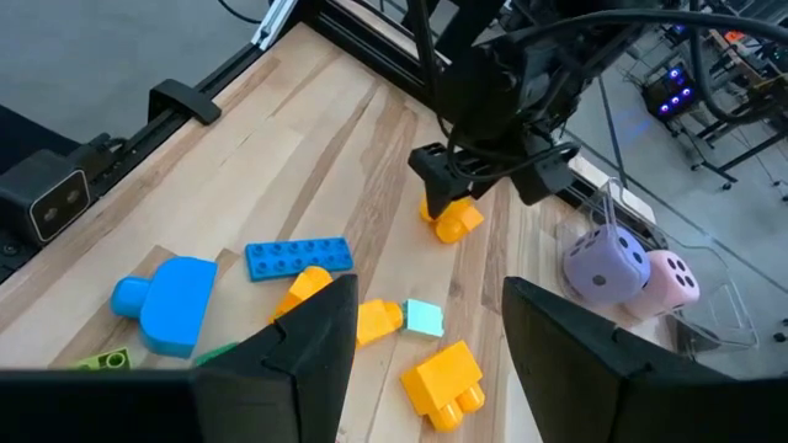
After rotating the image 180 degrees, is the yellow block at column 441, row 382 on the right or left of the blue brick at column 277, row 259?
left
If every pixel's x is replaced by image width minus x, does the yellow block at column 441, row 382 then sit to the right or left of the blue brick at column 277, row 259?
left
